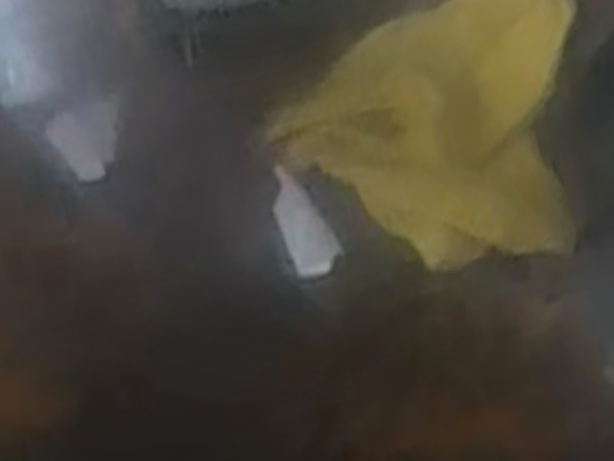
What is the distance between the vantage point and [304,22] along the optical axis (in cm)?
123.2

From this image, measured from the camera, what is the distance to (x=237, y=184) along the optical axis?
1007 mm

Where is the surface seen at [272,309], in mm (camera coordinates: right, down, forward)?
(-24, 56, 946)

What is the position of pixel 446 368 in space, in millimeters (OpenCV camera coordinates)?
(89, 88, 846)

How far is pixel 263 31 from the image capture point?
123.7 cm

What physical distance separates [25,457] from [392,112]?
36.1cm

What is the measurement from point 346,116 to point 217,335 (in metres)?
0.194

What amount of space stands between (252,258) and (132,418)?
15.2cm

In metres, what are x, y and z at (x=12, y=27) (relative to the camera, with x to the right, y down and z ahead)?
(-0.269, -0.186, 1.271)

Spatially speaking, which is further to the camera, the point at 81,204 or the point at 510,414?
the point at 81,204

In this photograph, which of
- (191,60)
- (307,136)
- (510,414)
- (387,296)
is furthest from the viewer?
(191,60)

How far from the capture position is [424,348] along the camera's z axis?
0.866m

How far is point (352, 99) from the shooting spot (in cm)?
100.5

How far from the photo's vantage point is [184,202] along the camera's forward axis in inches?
39.95

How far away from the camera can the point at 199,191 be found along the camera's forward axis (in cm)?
101.8

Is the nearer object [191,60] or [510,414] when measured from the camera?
[510,414]

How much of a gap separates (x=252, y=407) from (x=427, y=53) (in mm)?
300

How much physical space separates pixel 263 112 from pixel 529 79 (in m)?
0.208

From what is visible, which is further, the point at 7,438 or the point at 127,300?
the point at 127,300

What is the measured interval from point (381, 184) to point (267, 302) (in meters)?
0.117

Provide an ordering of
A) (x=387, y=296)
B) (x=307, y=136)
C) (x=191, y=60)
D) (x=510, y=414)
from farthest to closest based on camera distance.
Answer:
(x=191, y=60) → (x=307, y=136) → (x=387, y=296) → (x=510, y=414)

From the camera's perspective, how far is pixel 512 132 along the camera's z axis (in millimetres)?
956

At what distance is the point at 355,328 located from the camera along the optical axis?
898 millimetres
